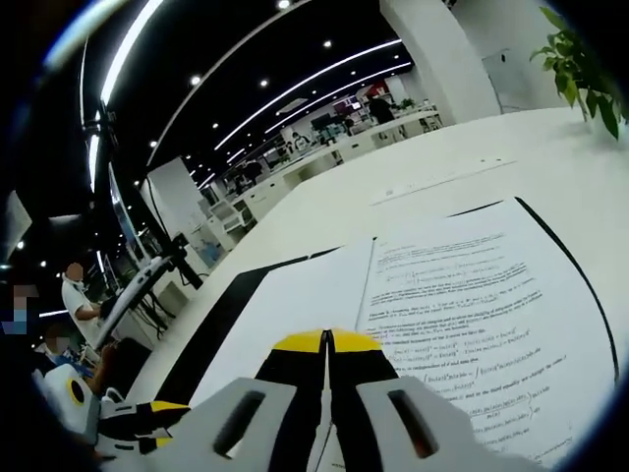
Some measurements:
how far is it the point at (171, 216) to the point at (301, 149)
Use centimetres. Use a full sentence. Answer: distance from the point at (171, 216) to the point at (301, 149) is roughly 371.0 cm
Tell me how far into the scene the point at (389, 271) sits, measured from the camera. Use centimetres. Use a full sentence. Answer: From the lens, the point at (389, 271) is about 18.3 cm away.
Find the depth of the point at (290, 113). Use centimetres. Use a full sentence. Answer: From where the picture was taken, the point at (290, 113) is about 528.8 cm away.
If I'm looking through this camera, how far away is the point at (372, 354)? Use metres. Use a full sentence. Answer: The range from the camera to the point at (372, 354) is 0.077 m.
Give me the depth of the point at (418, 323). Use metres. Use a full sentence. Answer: Relative to the camera, the point at (418, 323) sits at a depth of 0.124 m.
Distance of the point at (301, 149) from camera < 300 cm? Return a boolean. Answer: False
